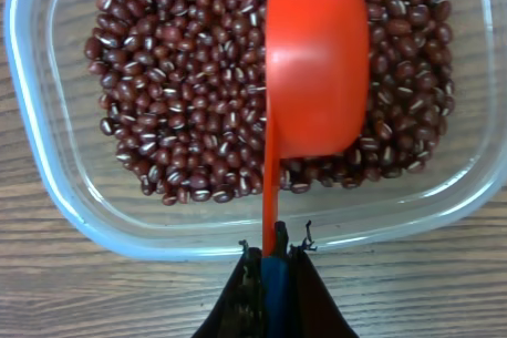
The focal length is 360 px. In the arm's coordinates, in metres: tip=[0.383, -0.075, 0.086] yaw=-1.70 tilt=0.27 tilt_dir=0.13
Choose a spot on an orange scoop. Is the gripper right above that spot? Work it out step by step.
Orange scoop: pixel (317, 11)
Going straight down, the gripper lands at: (299, 174)
Gap right in the image ≈ 0.006 m
Gap up in the image ≈ 0.067 m
Image right, in the arm's axes = (cos(yaw), sin(yaw)) = (cos(-1.70), sin(-1.70)) = (-0.129, -0.992)
Image up, in the arm's axes = (-sin(yaw), cos(yaw)) = (0.992, -0.129)
Move = gap right × image right + gap up × image up = 0.006 × (-0.129, -0.992) + 0.067 × (0.992, -0.129) = (0.066, -0.015) m
New position = tip + move = (0.383, -0.075) + (0.066, -0.015) = (0.449, -0.090) m
Distance to move = √(0.066² + (-0.015)²) = 0.068 m
Lined up (within 0.02 m)? 0.068 ≥ 0.02, so no
